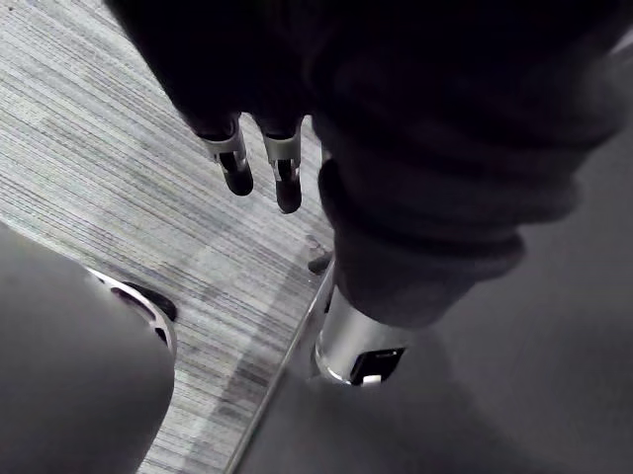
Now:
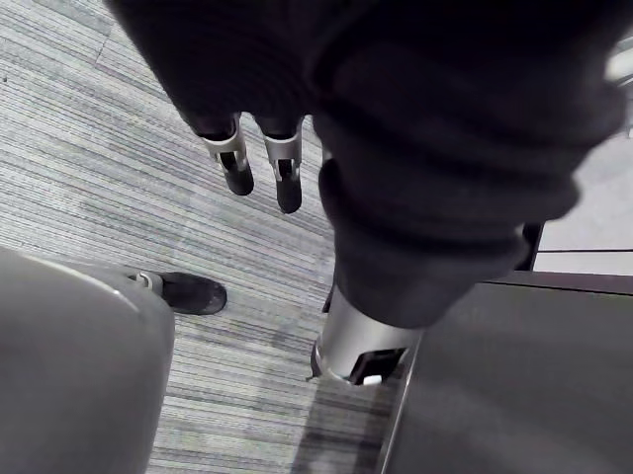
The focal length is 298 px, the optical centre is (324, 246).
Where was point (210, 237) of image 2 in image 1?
[157, 172]
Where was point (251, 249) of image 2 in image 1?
[198, 193]
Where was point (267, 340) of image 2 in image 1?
[195, 289]
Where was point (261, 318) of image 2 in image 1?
[194, 264]
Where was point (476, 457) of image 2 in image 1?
hidden
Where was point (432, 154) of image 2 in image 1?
on the gripper
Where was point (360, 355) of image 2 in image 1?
on the gripper
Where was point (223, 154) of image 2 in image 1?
on the gripper
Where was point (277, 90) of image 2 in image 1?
on the gripper
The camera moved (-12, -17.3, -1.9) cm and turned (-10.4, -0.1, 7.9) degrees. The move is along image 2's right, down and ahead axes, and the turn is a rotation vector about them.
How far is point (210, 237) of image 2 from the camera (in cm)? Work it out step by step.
Same point in image 1: (157, 172)
Lens distortion: small
Corrected for the turn = (157, 172) rotated by (10.4, 0.1, -7.9) degrees = (135, 137)
Parallax in y = 137 - 237 = -100 px
Pixels from centre = 137 - 246 = -109 px
Depth = (focal length · move down - pixels from centre · move ahead) / parallax = (298 · (-17.3) - (-109) · (-1.9)) / (-100) = (-5155.4 - 207.1) / (-100) = -5362.5 / (-100) = 53.6 cm
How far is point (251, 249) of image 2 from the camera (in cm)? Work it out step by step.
Same point in image 1: (198, 193)
Lens distortion: small
Corrected for the turn = (198, 193) rotated by (10.4, 0.1, -7.9) degrees = (183, 154)
Parallax in y = 154 - 249 = -95 px
Pixels from centre = 154 - 246 = -92 px
Depth = (focal length · move down - pixels from centre · move ahead) / parallax = (298 · (-17.3) - (-92) · (-1.9)) / (-95) = (-5155.4 - 174.8) / (-95) = -5330.2 / (-95) = 56.1 cm
